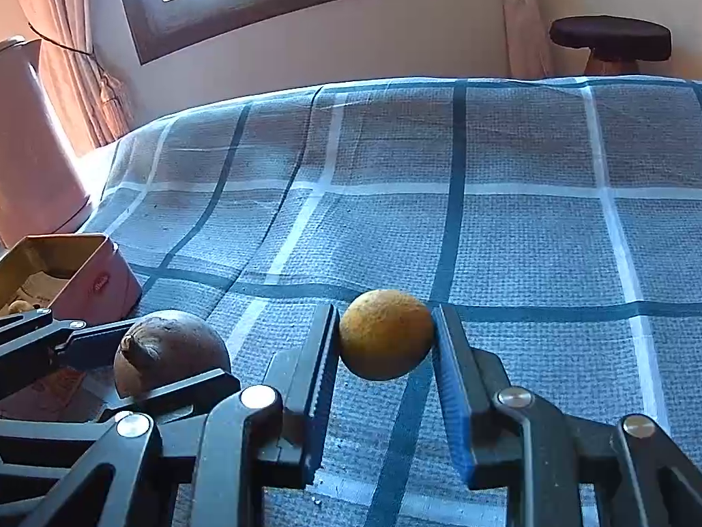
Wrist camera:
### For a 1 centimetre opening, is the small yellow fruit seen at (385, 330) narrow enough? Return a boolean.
false

